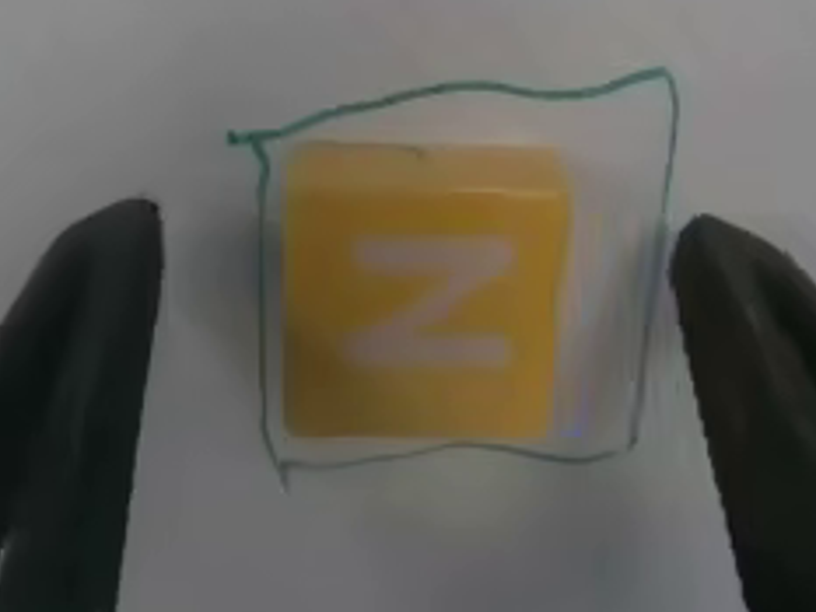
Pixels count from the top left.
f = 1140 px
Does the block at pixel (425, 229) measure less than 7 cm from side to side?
yes
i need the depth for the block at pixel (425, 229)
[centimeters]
about 12.3 cm
